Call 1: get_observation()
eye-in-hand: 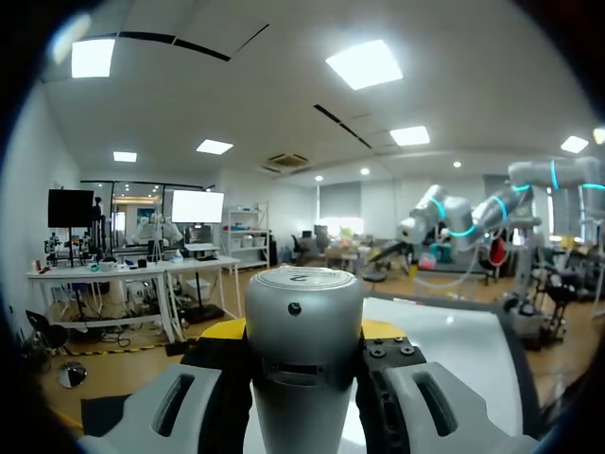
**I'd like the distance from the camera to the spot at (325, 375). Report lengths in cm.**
6 cm

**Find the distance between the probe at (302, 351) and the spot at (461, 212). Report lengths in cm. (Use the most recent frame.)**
65 cm

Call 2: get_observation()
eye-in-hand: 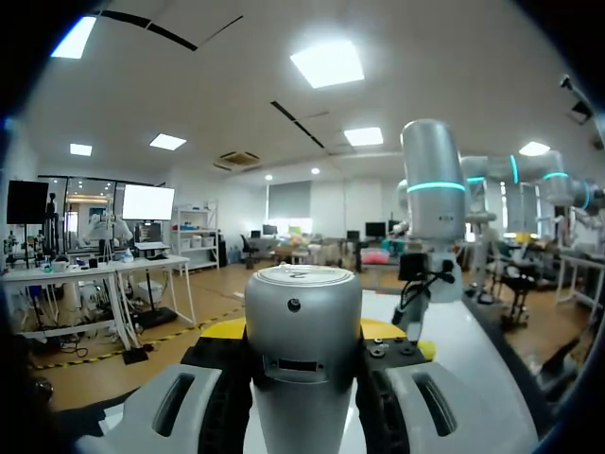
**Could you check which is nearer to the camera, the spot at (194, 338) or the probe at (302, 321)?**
the probe at (302, 321)

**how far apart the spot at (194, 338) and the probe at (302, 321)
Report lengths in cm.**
203 cm

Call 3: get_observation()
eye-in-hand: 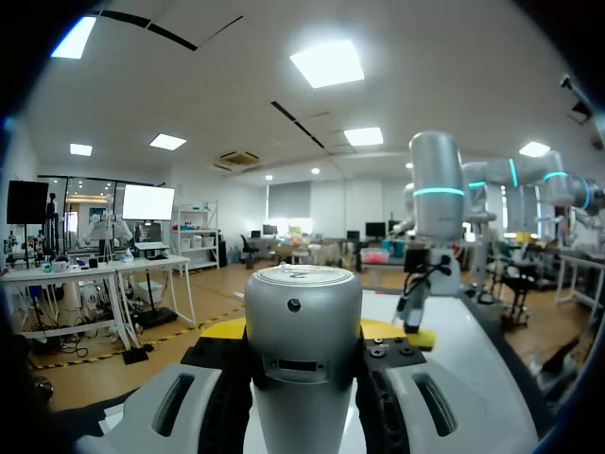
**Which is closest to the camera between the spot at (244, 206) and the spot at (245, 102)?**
the spot at (245, 102)

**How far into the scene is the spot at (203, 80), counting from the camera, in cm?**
149 cm

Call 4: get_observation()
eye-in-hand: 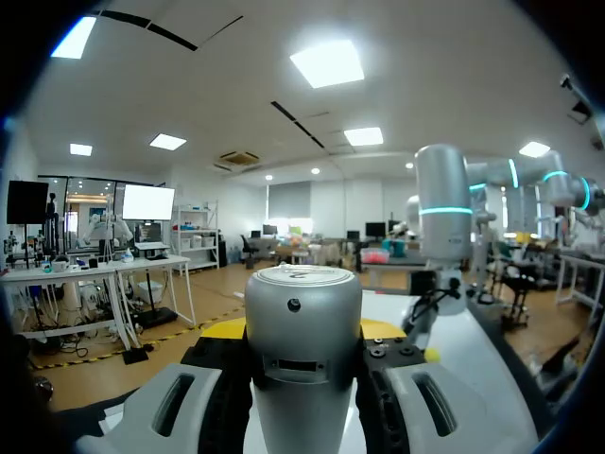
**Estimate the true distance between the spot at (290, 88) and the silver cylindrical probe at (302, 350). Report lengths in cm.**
251 cm

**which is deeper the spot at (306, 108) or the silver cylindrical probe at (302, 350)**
the spot at (306, 108)

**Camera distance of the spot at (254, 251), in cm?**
541 cm

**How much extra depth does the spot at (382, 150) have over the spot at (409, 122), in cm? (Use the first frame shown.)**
118 cm

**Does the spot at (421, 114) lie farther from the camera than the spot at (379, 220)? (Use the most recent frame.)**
no

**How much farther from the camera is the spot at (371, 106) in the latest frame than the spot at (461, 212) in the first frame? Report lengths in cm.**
170 cm

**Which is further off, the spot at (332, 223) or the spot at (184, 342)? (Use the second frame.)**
the spot at (332, 223)

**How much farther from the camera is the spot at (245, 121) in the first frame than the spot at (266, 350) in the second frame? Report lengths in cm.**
246 cm

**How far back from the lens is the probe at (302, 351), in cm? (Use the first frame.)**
7 cm

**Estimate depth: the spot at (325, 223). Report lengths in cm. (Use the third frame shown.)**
520 cm

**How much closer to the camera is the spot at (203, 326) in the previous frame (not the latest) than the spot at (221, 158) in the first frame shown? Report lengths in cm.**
209 cm

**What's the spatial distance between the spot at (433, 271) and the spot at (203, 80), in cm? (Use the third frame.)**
251 cm

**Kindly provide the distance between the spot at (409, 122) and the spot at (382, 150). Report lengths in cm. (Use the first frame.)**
118 cm

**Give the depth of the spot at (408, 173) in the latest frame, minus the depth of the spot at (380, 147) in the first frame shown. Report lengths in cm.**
99 cm

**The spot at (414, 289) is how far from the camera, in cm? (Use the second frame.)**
26 cm

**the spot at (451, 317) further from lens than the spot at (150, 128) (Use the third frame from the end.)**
no

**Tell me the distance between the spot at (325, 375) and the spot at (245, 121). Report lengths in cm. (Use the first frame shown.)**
314 cm

